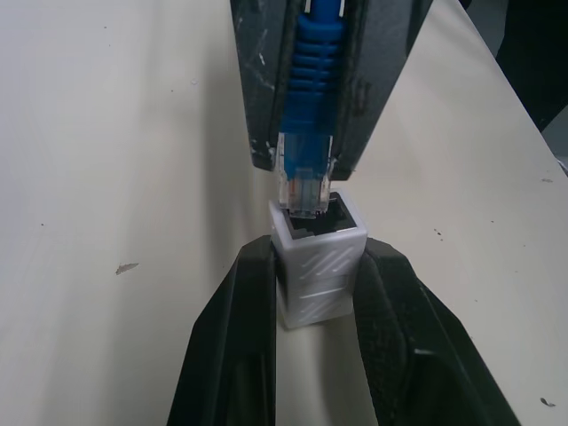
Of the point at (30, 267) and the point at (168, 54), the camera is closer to the point at (30, 267).
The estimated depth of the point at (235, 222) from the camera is 12.0 cm.
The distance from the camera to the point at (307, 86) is 6.1 cm.
